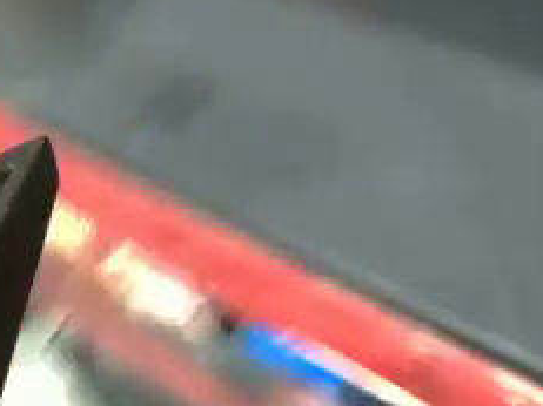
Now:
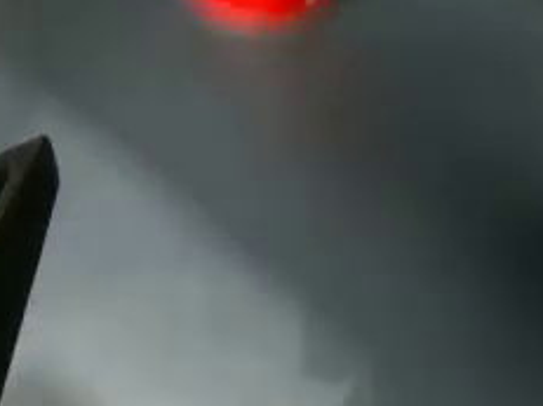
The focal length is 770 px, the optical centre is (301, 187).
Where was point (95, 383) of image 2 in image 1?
[194, 68]
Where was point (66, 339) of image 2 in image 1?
[172, 52]
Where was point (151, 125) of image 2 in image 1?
out of view
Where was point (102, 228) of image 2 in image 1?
out of view
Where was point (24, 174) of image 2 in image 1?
on the gripper
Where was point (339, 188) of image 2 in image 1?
out of view
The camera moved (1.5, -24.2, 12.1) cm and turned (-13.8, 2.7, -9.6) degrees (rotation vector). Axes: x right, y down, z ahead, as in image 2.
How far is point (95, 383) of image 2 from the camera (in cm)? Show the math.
Same point in image 1: (194, 68)
Lens distortion: small
Corrected for the turn = (194, 68) rotated by (13.8, -2.7, 9.6) degrees = (187, -155)
Shift in y = -155 − 383 = -538 px
Pixels from centre = -155 − 187 = -342 px
Depth = (focal length × move down − pixels from centre × move ahead) ÷ shift = (770 × (-24.2) − (-342) × 12.1) ÷ (-538) = (-18634 − (-4138.2)) ÷ (-538) = -14495.8 ÷ (-538) = 26.9 cm
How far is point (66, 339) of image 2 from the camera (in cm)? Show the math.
Same point in image 1: (172, 52)
Lens distortion: small
Corrected for the turn = (172, 52) rotated by (13.8, -2.7, 9.6) degrees = (166, -179)
Shift in y = -179 − 339 = -518 px
Pixels from centre = -179 − 187 = -366 px
Depth = (focal length × move down − pixels from centre × move ahead) ÷ shift = (770 × (-24.2) − (-366) × 12.1) ÷ (-518) = (-18634 − (-4428.6)) ÷ (-518) = -14205.4 ÷ (-518) = 27.4 cm
